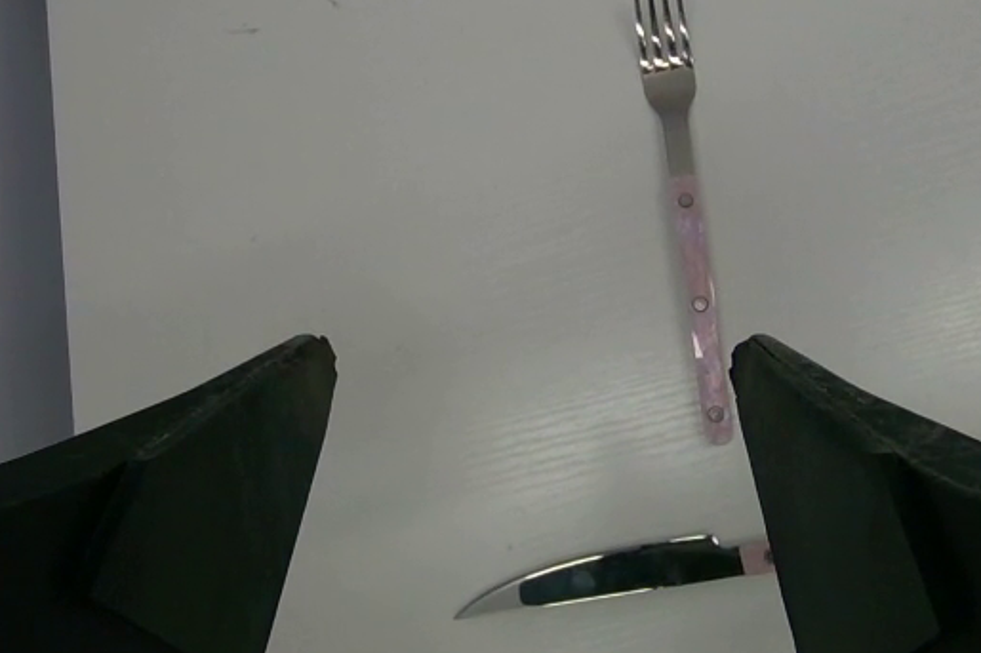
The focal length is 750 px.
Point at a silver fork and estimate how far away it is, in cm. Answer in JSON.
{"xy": [663, 46], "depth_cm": 35.0}
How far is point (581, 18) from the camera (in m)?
0.36
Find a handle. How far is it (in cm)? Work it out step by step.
Pixel: (686, 189)
Endpoints: (682, 174), (721, 443)
Apparent size = √((721 - 682)² + (443 - 174)²) = 272 px
True size ≈ 11.7 cm
Depth = focal length × true size / apparent size = 750 × 11.7 / 272 = 32.3 cm
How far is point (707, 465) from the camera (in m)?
0.30
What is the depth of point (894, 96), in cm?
32.2
